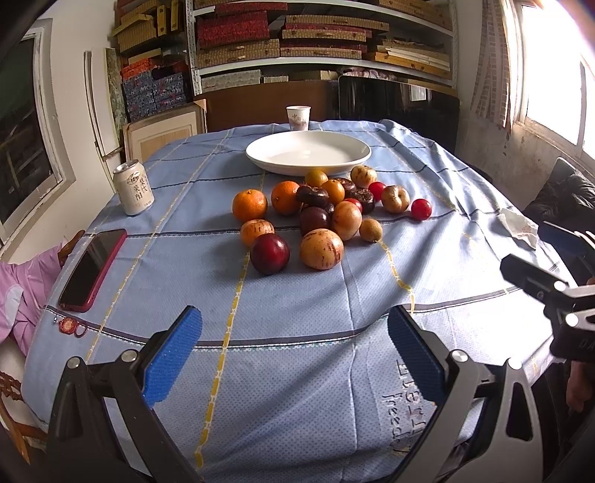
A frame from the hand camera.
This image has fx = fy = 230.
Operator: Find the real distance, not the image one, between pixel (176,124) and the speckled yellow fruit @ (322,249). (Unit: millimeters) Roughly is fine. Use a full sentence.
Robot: The distance from pixel (176,124) to the speckled yellow fruit @ (322,249) is 1501 millimeters.
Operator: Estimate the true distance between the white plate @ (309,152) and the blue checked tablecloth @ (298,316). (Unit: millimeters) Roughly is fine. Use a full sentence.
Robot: The straight-line distance between the white plate @ (309,152) and the blue checked tablecloth @ (298,316) is 407 millimeters.
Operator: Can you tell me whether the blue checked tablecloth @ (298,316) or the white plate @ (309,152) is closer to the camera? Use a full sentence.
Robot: In this photo, of the blue checked tablecloth @ (298,316) and the white plate @ (309,152), the one closer to the camera is the blue checked tablecloth.
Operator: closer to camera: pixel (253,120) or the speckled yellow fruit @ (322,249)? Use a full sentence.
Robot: Weighing pixel (253,120) against the speckled yellow fruit @ (322,249) for camera distance, the nearer is the speckled yellow fruit @ (322,249).
